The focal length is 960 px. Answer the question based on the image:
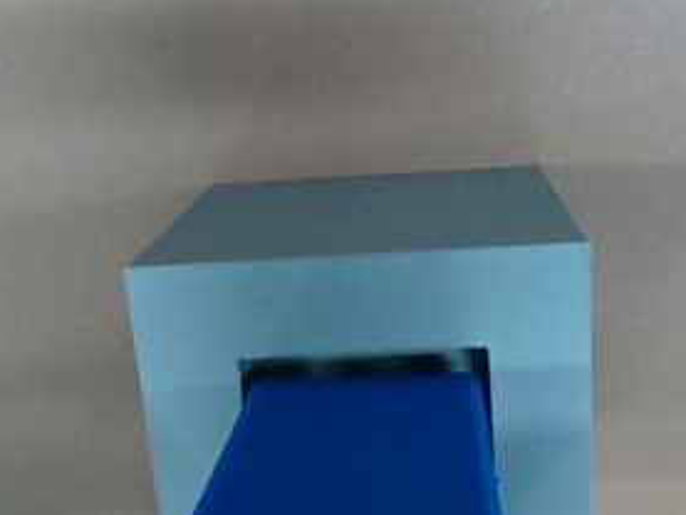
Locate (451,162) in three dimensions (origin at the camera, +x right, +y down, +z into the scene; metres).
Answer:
(0.030, -0.026, 0.255)

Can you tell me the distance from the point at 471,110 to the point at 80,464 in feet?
0.506

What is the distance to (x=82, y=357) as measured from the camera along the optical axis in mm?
279

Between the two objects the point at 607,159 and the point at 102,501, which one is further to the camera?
the point at 102,501

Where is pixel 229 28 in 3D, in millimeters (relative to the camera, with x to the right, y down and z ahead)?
(-29, -60, 251)

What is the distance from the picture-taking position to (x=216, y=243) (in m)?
0.201

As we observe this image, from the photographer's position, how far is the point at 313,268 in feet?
0.604

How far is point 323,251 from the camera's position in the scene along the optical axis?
0.187 m

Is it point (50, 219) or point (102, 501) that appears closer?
point (50, 219)

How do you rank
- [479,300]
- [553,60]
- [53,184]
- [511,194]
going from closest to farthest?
[479,300] → [511,194] → [553,60] → [53,184]

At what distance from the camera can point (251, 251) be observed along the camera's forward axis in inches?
7.54

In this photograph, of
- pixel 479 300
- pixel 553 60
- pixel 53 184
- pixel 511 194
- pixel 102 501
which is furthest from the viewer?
pixel 102 501

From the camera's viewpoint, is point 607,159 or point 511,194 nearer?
point 511,194

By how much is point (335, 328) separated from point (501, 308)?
0.032 m

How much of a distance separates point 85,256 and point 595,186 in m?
0.141

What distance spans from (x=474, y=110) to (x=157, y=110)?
8.4 centimetres

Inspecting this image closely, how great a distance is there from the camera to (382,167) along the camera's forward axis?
25.7 cm

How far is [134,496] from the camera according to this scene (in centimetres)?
29.0

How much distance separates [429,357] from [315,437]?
0.038 metres

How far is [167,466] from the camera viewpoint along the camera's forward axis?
202mm

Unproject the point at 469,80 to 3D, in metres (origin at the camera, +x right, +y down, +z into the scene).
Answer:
(0.033, -0.047, 0.249)

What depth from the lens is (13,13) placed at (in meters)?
0.255
